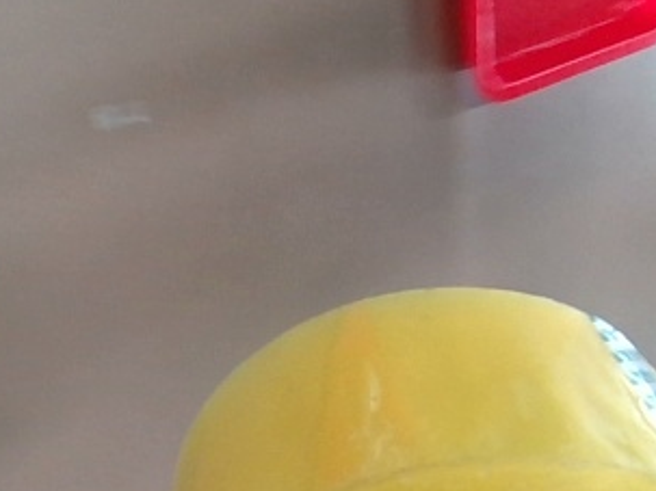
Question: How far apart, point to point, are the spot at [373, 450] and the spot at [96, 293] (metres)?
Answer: About 0.445 m, straight-line.

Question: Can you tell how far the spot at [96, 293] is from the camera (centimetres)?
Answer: Roughly 53.5 cm.

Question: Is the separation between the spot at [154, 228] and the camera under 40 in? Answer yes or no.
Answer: yes

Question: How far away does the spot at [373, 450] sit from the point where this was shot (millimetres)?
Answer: The spot at [373, 450] sits about 118 mm away.

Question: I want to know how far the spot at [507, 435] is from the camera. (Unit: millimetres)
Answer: About 117 mm.

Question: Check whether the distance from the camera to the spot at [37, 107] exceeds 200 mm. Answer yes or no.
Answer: yes

